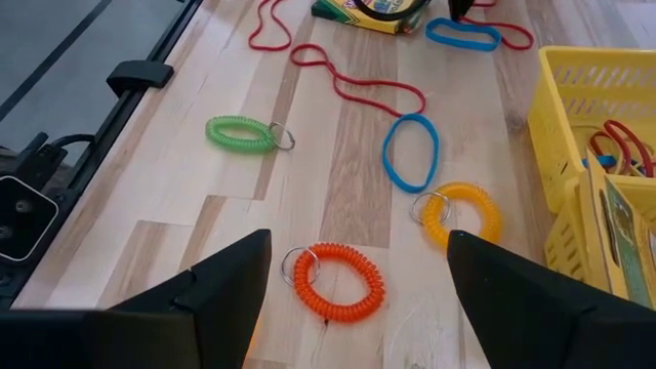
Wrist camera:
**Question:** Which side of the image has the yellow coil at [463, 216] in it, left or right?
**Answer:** Right

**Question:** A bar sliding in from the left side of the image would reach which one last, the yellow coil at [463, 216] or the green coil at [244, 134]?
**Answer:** The yellow coil

